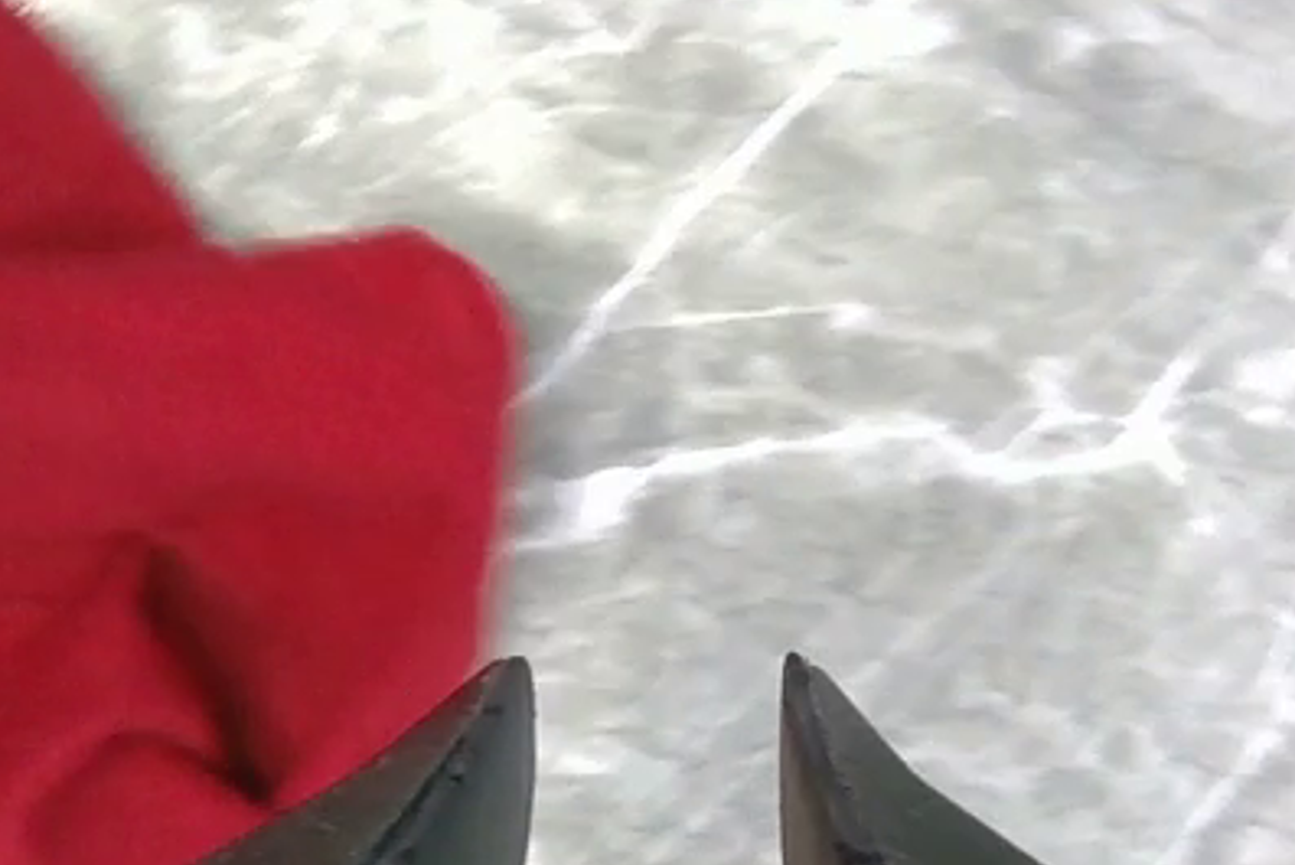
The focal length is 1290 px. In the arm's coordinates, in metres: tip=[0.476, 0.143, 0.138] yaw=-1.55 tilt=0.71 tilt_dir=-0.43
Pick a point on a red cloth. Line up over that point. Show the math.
Red cloth: pixel (60, 523)
Spot straight below the gripper: (472, 493)
Offset right in the picture ≈ -0.074 m
Offset up in the picture ≈ 0.001 m
Picture right, in the arm's axes = (cos(yaw), sin(yaw)) = (cos(-1.55), sin(-1.55)) = (0.021, -1.000)
Picture up, in the arm's axes = (-sin(yaw), cos(yaw)) = (1.000, 0.021)
Move = offset right × picture right + offset up × picture up = -0.074 × (0.021, -1.000) + 0.001 × (1.000, 0.021) = (-0.001, 0.074) m
New position = tip + move = (0.476, 0.143) + (-0.001, 0.074) = (0.475, 0.217) m
Length of the move = √((-0.001)² + 0.074²) = 0.074 m
Already lined up (within 0.02 m)? 0.074 ≥ 0.02, so no
